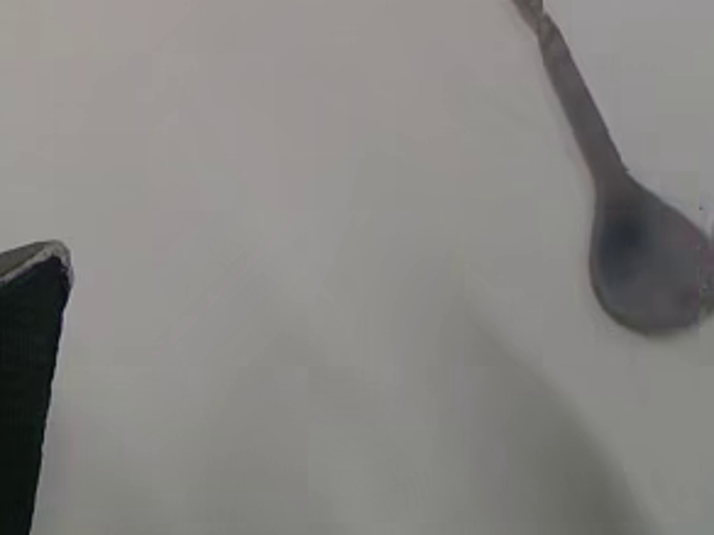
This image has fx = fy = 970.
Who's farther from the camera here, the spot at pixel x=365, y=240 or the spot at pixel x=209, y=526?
The spot at pixel x=365, y=240
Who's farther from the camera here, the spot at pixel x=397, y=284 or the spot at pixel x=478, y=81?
The spot at pixel x=478, y=81
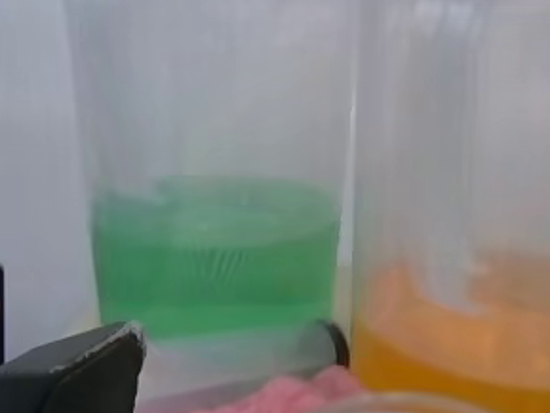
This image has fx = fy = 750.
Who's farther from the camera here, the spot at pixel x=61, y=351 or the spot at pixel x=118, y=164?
The spot at pixel x=118, y=164
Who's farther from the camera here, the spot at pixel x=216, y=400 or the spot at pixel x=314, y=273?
The spot at pixel x=314, y=273
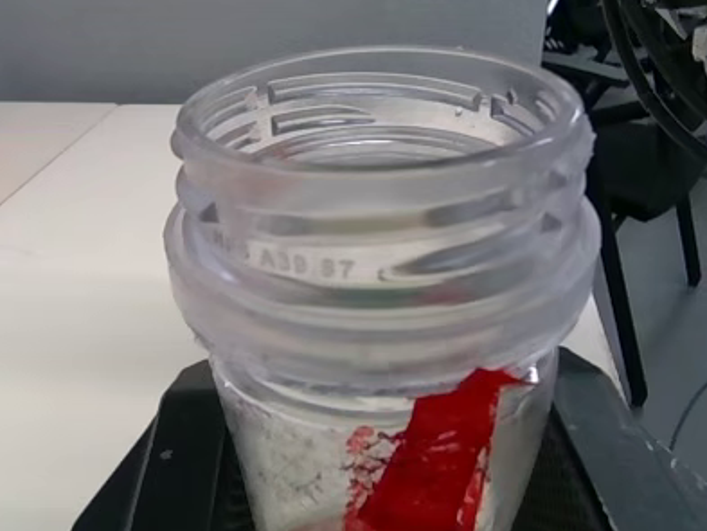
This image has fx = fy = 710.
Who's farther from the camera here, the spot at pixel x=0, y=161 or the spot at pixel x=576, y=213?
The spot at pixel x=0, y=161
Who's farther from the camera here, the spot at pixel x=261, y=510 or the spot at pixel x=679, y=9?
The spot at pixel x=679, y=9
